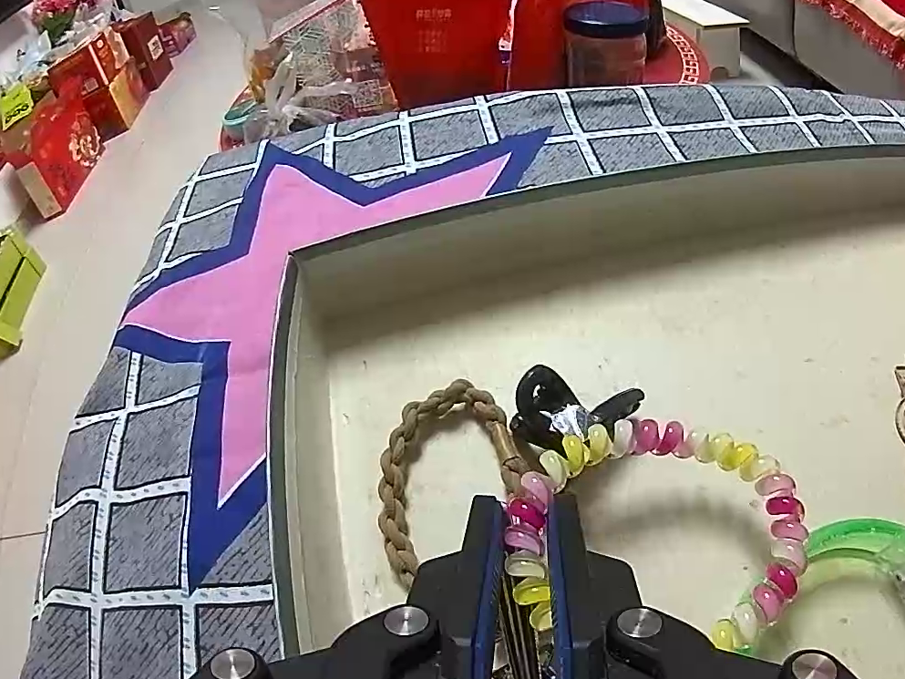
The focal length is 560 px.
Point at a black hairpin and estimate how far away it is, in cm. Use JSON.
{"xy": [549, 413], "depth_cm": 14.3}
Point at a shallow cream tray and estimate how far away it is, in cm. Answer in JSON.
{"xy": [761, 293], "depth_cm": 19.0}
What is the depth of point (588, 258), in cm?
19.5
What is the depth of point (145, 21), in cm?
175.7
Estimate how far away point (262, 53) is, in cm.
59.3
